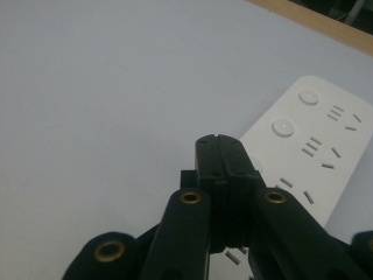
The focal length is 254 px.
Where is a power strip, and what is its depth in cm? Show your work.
Position in the image: (319, 136)
Endpoints: (269, 108), (354, 170)
Size in pixels = sqrt((354 - 269)^2 + (170 - 108)^2) = 105 px
True size ≈ 6.8 cm
Distance = focal length * true size / size in pixels = 254 * 6.8 / 105 = 16.4 cm
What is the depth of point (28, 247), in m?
0.144
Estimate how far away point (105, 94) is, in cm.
22.1
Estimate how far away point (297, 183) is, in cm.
15.1
